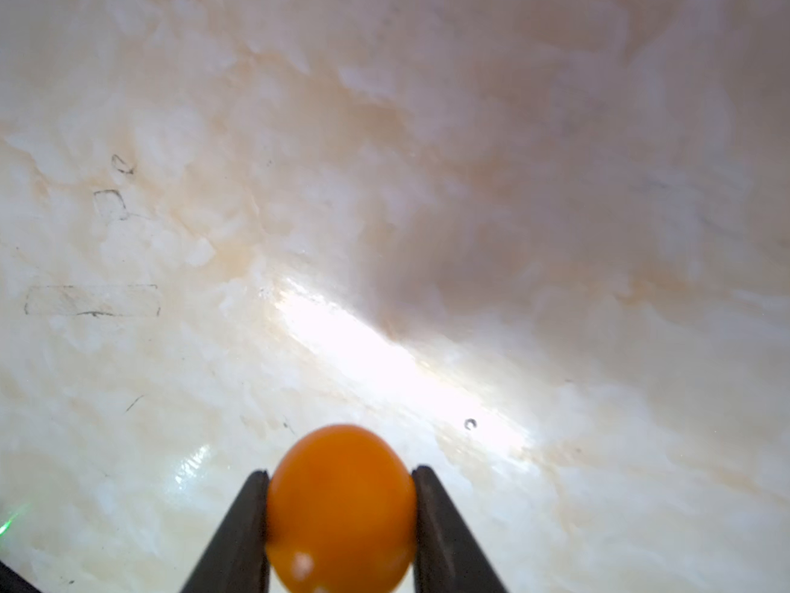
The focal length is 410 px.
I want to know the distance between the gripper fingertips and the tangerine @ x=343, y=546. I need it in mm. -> 20
